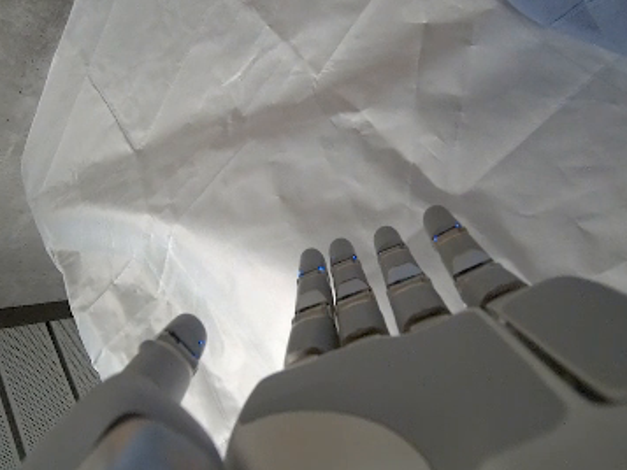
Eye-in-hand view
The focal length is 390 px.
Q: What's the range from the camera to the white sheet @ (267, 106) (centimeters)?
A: 53.1 centimeters or so.
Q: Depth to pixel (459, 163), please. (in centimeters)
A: It's roughly 38.2 centimeters from the lens.
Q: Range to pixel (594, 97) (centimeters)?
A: Around 35.7 centimeters.
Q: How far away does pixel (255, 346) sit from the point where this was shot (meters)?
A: Estimated at 0.475 meters.
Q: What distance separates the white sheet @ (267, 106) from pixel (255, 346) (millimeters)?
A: approx 293 millimeters
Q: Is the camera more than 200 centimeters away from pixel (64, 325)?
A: no
